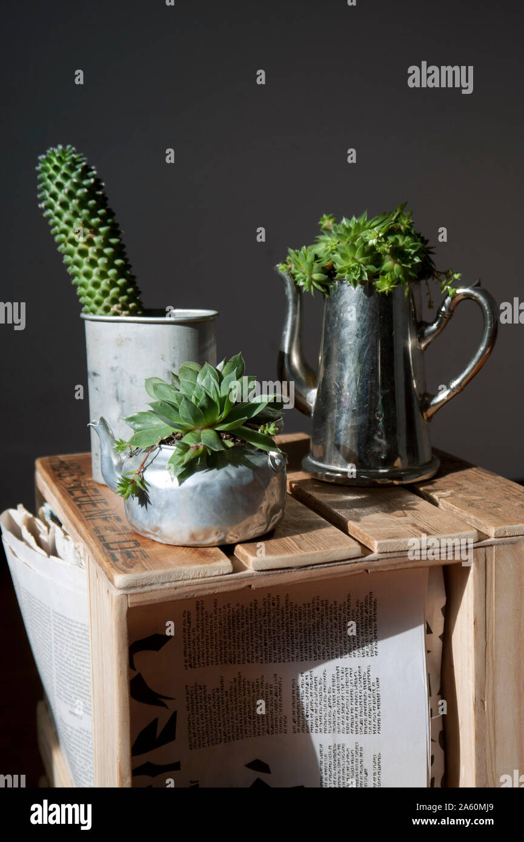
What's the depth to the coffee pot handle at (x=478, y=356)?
103.8cm
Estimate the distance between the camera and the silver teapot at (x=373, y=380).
101.7cm
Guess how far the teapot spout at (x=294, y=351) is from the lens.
109.4cm
